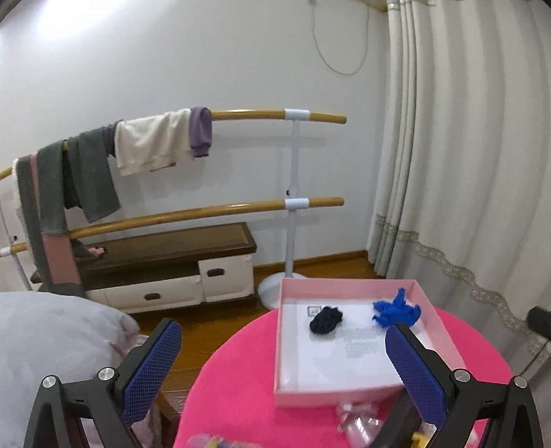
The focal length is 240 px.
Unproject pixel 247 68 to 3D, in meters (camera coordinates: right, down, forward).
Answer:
(-0.166, -0.927, 1.241)

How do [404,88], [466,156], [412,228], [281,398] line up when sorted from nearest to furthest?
[281,398]
[466,156]
[404,88]
[412,228]

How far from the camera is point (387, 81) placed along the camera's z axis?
1.401 metres

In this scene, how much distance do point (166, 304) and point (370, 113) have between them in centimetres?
185.9

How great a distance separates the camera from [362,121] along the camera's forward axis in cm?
157.2

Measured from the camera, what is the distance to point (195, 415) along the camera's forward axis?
210 mm

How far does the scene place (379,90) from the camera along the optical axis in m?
1.493

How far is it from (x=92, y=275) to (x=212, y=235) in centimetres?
78.2

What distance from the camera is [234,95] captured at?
4.243ft

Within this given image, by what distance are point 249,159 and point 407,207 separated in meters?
1.036

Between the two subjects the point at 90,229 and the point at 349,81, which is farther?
the point at 349,81

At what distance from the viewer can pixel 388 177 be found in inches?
60.27

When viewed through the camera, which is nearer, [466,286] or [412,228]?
[466,286]

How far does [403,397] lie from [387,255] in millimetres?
1577

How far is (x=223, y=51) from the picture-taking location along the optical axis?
1155 millimetres

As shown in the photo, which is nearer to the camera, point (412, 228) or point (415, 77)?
point (415, 77)

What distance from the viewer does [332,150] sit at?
1618mm

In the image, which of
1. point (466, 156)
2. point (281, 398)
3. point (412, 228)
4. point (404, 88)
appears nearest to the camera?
point (281, 398)

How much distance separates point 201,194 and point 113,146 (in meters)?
0.660

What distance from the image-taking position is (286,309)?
0.401m

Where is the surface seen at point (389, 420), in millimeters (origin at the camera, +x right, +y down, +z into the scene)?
(126, 211, 182)

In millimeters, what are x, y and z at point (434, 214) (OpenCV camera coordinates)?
(917, -75, 1206)

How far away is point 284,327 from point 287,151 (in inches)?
52.85
